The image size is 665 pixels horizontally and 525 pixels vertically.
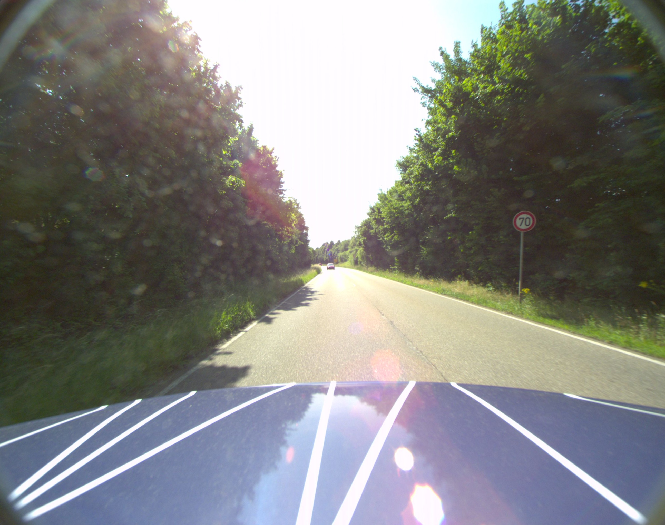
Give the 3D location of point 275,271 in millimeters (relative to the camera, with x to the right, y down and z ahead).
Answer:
(-6143, 628, 24507)

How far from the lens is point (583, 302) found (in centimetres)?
689

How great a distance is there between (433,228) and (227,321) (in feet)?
46.1

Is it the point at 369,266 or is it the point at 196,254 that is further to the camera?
the point at 369,266

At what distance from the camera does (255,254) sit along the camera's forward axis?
18.1 m

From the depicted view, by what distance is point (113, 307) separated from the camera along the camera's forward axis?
607cm

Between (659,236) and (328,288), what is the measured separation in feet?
41.3

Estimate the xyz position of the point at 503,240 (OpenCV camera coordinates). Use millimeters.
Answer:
(6012, -866, 8273)

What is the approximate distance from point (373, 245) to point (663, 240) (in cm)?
2998

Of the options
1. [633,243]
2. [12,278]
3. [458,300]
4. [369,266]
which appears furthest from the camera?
[369,266]

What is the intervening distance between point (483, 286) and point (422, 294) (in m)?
2.71

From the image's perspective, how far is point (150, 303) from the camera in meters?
7.74

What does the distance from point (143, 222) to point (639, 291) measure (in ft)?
44.8

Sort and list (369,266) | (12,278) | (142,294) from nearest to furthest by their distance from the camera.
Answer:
(12,278) < (142,294) < (369,266)

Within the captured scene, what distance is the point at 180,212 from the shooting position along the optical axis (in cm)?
970

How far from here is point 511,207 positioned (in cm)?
894

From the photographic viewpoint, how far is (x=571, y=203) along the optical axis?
7.53 metres

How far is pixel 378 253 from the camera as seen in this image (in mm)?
37543

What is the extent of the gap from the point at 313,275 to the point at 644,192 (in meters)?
24.0

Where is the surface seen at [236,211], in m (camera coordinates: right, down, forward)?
(-4.43, -2.43, 10.59)

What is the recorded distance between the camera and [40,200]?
13.8ft

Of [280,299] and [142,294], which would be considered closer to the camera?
[142,294]

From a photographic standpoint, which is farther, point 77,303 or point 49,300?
point 77,303
